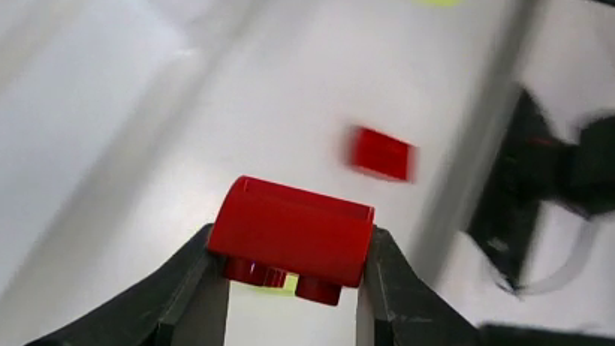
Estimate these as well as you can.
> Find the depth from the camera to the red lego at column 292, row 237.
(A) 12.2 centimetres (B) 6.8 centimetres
(A)
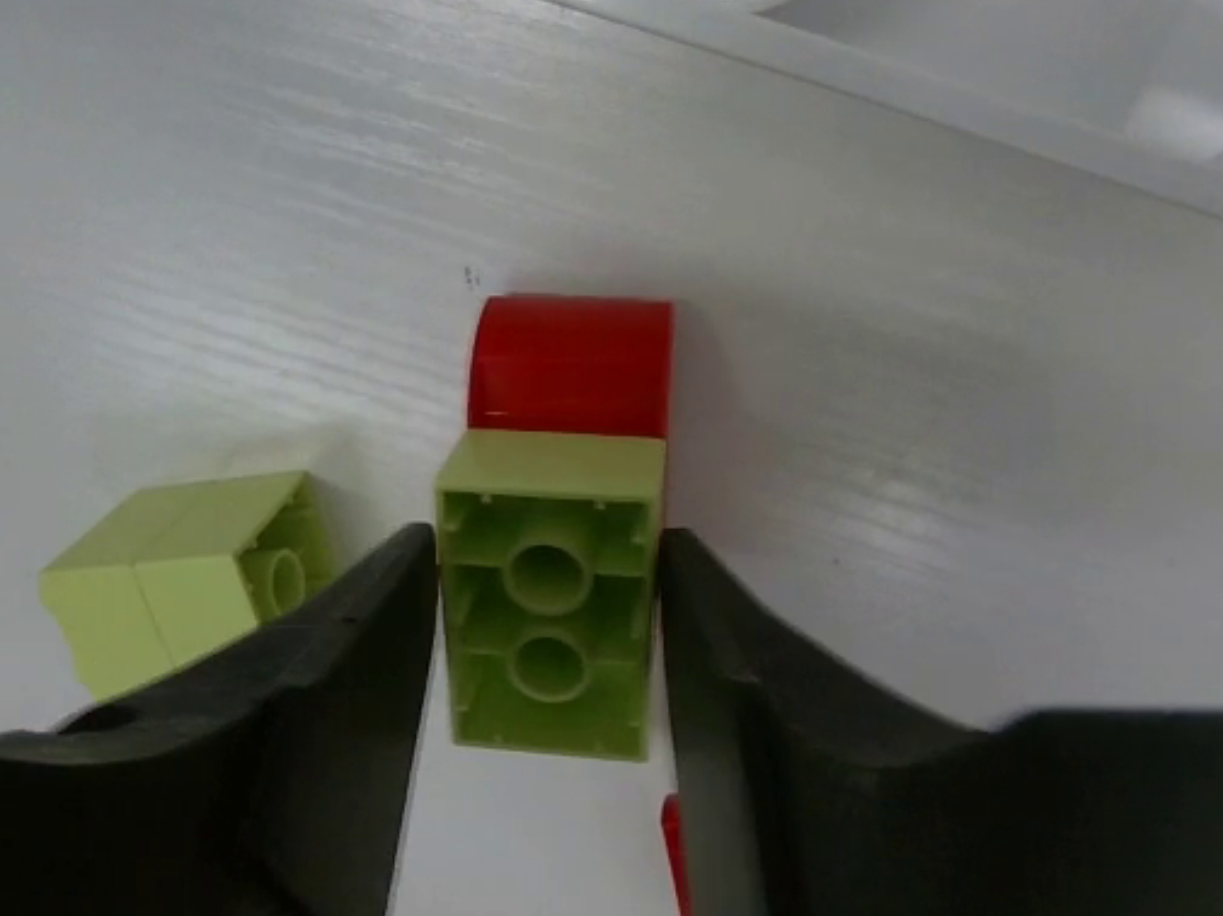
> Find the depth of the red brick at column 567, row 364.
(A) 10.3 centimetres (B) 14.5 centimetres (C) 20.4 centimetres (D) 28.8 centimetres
(B)
